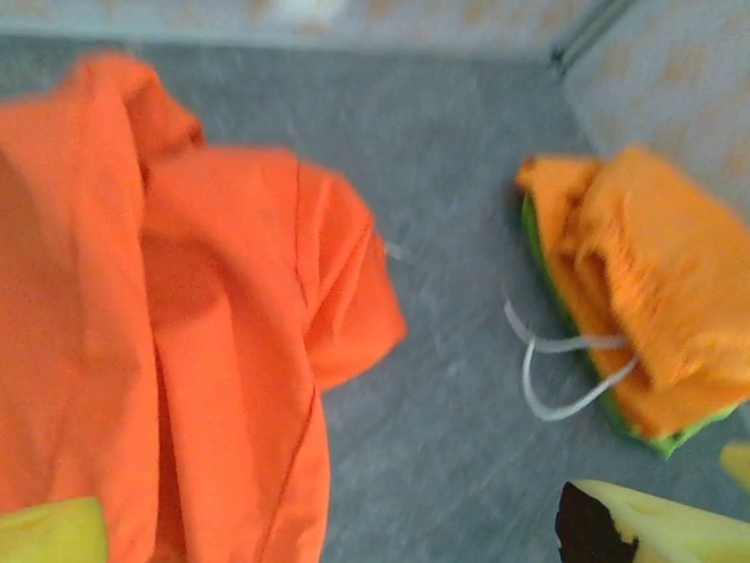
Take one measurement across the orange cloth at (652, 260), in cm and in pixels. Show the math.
Actual size ~ 27.1 cm
Edge pixels: (606, 164), (724, 408)
Apparent size = sqrt((724 - 606)**2 + (408 - 164)**2) = 271 px
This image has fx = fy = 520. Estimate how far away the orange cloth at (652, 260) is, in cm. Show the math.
Depth = focal length * actual size / apparent size = 520 * 27.1 / 271 = 52.0 cm
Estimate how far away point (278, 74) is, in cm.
51.5
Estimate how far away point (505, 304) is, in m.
0.51
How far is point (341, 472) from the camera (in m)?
0.39
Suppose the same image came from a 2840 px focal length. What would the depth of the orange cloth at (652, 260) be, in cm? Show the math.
Depth = focal length * actual size / apparent size = 2840 * 27.1 / 271 = 284.0 cm
